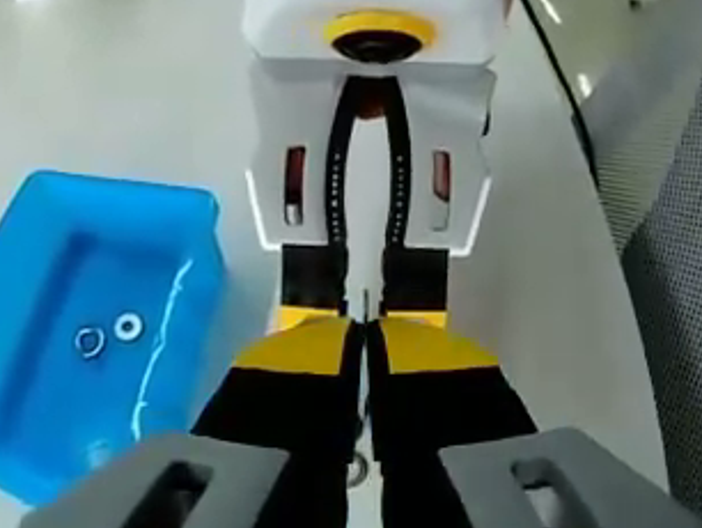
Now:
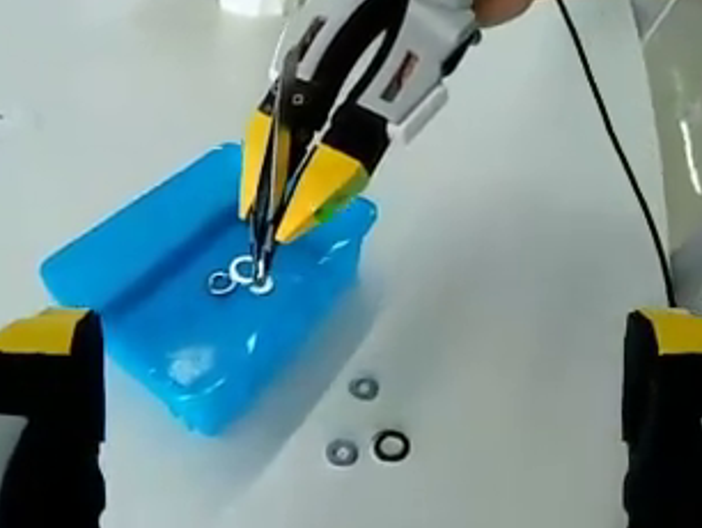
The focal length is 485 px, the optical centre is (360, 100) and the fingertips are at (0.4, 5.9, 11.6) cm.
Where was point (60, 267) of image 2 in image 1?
out of view
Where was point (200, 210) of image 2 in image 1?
[42, 258]
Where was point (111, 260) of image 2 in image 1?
out of view
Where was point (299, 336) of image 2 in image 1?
[184, 382]
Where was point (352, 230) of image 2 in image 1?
[198, 232]
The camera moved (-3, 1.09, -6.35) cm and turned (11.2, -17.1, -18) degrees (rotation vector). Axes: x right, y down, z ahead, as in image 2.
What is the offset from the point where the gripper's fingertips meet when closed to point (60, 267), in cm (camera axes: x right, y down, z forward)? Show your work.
Match in image 1: out of view, so can't triangulate
Estimated depth ≈ 21.2 cm
Right of the camera ≈ -16.0 cm
Down from the camera ≈ 8.9 cm
From the fingertips = (right, down, depth) - fingertips = (-16.0, 8.9, 21.2) - (0.4, 5.9, 11.6) = (-16.4, 3.0, 9.6) cm
Is that point where the fingertips would close? no
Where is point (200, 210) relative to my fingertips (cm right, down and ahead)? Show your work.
Match in image 1: (42, 258)
Lens distortion: large, but it mostly cancels out here
With the camera's turn undone = (42, 258) rotated by (-11.2, 17.1, 18) degrees = (163, 258)
Parallax in y = 258 - 210 = 48 px
Pixels from centre = 258 - 100 = 158 px
Depth = (focal length * move down - pixels from centre * move ahead) / parallax = (485 * 1.09 - 158 * (-6.35)) / 48 = (528.65 - (-1003.3)) / 48 = 1531.95 / 48 = 31.9 cm
Right of the camera ≈ -11.1 cm
Down from the camera ≈ 7.6 cm
From the fingertips = (right, down, depth) - fingertips = (-11.1, 7.6, 31.9) - (0.4, 5.9, 11.6) = (-11.5, 1.7, 20.3) cm
Is that point where the fingertips would close? no
